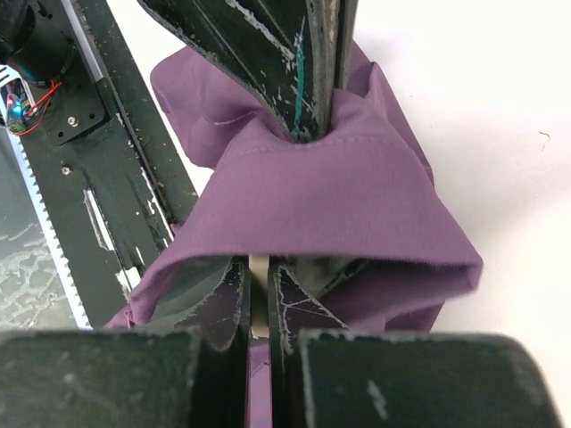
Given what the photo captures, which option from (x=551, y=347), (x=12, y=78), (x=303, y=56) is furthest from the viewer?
(x=12, y=78)

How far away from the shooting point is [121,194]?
390 millimetres

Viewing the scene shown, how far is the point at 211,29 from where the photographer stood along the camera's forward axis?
120 mm

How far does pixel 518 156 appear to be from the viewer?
1.160 ft

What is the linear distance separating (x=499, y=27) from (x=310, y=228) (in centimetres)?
36.7

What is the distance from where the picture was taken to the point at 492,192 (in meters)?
0.351

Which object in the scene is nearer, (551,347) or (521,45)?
(551,347)

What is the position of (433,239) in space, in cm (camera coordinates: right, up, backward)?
(4.4, -0.8, -11.7)

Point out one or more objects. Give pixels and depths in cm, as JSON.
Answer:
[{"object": "stretched waistband", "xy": [325, 204], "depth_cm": 12.0}]

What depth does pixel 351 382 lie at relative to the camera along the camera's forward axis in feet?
0.104

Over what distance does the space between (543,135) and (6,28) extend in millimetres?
480

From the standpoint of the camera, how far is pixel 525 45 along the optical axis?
36.8cm

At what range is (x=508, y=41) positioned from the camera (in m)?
0.370

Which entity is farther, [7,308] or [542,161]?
[7,308]

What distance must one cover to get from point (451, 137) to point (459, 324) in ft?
0.547

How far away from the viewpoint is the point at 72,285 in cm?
38.0

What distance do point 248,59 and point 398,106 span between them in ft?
0.884

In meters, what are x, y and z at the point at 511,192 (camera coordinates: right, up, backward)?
(0.199, 0.019, -0.350)
